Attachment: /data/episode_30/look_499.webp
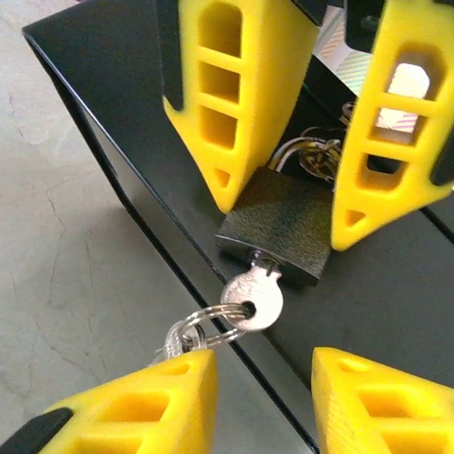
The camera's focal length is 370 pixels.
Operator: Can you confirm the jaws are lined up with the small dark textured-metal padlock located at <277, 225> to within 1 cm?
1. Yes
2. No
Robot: 2. No
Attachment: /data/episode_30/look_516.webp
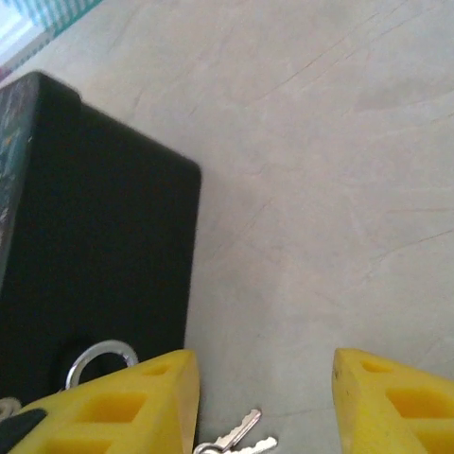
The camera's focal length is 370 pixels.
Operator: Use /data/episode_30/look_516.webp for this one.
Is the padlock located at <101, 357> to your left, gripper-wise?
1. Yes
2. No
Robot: 1. Yes
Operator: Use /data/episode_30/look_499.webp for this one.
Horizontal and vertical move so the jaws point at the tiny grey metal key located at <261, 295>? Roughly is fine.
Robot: 0 cm to the left / 1 cm up
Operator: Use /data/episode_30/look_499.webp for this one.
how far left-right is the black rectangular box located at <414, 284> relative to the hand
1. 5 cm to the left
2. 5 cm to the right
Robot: 2. 5 cm to the right
